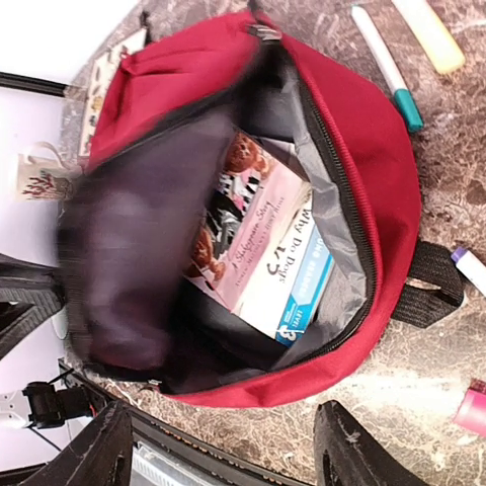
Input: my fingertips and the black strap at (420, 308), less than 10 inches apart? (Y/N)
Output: Y
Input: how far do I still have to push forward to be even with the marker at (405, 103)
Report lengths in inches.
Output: 6.4 inches
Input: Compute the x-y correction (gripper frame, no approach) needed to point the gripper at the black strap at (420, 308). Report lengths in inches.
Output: right 5.3 inches; down 1.6 inches
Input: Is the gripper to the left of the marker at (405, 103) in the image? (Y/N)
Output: Y
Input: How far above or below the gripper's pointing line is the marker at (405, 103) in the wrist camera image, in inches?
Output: up 3.4 inches
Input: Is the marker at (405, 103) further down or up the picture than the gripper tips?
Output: up
